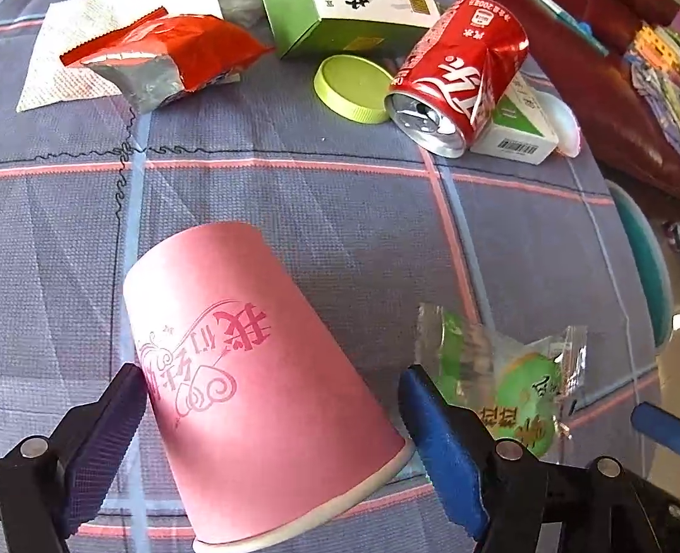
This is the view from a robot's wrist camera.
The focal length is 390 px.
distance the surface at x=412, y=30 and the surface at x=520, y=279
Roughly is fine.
7in.
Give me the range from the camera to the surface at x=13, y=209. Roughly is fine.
5in.
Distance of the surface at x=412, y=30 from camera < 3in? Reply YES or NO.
NO.
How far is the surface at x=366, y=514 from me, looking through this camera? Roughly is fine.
6in.
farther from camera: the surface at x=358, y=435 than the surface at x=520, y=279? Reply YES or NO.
NO.
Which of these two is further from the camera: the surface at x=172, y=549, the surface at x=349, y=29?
The surface at x=349, y=29.
